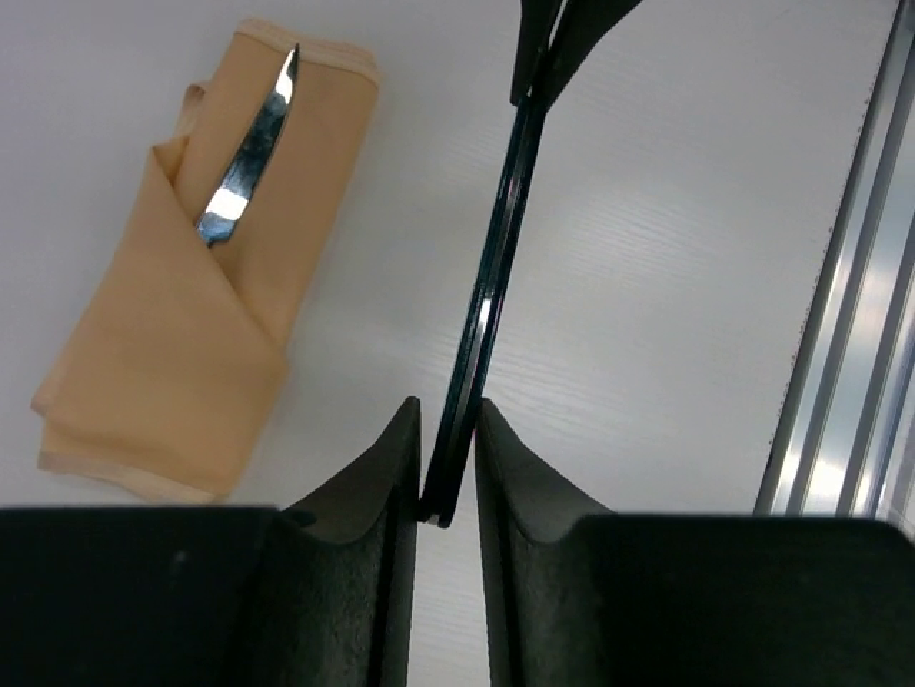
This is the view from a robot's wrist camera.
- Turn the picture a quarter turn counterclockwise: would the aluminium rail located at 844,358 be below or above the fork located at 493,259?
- above
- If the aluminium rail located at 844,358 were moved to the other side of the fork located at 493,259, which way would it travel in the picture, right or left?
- left
